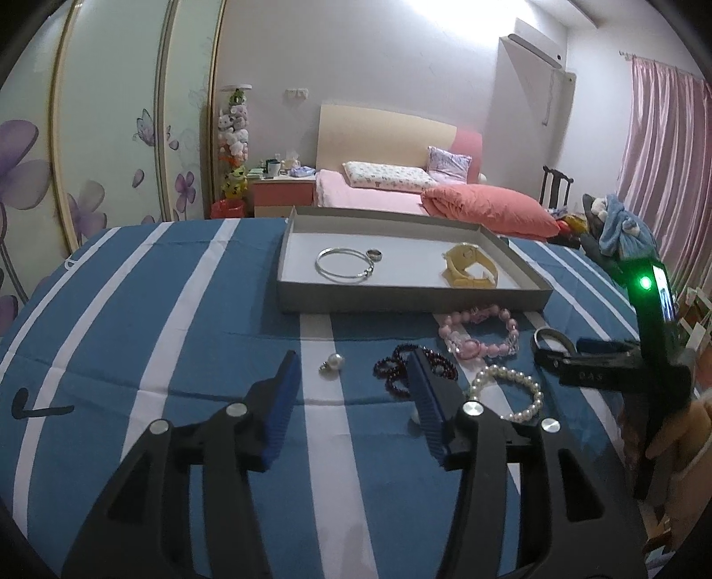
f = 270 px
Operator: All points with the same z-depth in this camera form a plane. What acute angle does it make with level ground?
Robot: Approximately 55°.
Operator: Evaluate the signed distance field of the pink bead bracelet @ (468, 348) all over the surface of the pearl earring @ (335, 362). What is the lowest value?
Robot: Approximately 9.3 cm.
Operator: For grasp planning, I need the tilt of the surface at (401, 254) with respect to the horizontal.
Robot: Approximately 2°.
